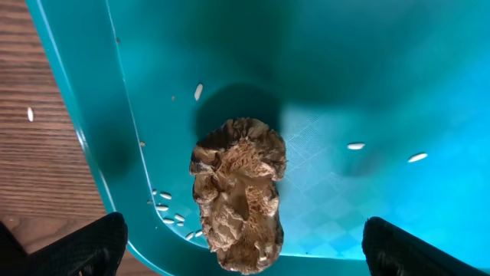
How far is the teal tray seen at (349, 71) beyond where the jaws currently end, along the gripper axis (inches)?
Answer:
0.7 inches.
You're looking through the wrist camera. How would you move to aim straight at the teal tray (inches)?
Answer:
1.5 inches to the right, 2.2 inches up.
